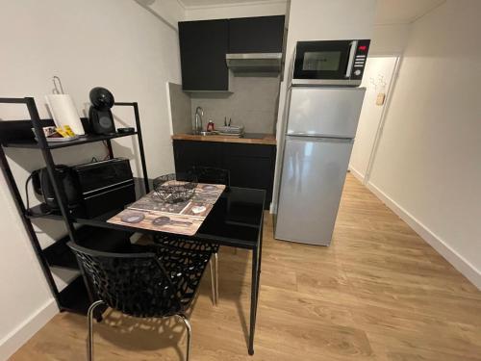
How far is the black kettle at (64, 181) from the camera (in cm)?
101.2
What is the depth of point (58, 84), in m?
1.116
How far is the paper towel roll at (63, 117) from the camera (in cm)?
101.7
